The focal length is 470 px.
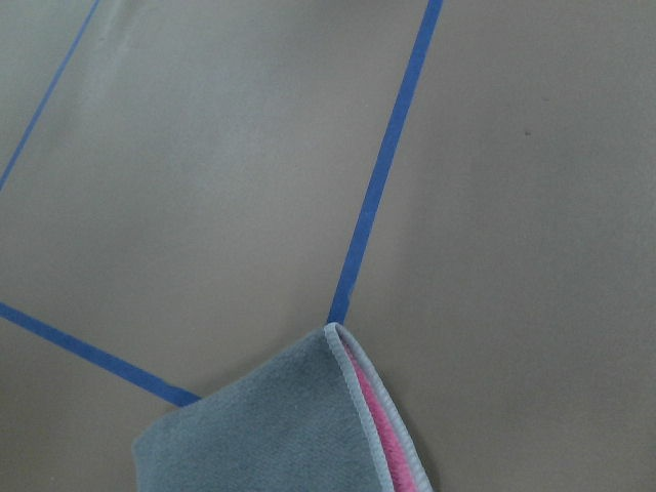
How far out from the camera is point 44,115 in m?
0.477

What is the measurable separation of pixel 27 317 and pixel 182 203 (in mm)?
164

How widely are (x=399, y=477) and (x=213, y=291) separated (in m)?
0.158

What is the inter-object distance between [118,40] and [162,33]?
2.47 inches

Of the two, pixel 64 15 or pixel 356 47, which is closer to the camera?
pixel 356 47

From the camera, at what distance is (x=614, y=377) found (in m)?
0.194

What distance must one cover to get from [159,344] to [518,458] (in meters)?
0.218

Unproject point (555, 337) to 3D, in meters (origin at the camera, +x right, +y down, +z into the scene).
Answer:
(0.100, 0.041, 0.208)

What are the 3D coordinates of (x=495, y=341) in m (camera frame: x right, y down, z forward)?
(0.077, 0.045, 0.218)

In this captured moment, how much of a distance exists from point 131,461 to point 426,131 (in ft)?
0.862

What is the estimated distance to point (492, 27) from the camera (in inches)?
11.01

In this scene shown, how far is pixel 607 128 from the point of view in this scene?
0.230 m

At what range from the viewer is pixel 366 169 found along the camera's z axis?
11.14 inches

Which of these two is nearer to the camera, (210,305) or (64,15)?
(210,305)

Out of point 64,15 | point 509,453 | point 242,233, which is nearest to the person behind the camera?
point 509,453

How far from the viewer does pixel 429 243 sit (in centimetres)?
24.9

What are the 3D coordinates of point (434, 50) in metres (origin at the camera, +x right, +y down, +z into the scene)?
(0.065, -0.120, 0.292)

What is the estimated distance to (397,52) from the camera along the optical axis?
0.304m

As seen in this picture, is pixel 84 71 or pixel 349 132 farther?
pixel 84 71

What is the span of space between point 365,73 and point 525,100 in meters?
0.105

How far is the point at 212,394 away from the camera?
0.271 m

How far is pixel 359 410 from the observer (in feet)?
0.745

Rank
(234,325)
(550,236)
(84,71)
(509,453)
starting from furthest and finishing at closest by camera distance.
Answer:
(84,71)
(234,325)
(550,236)
(509,453)
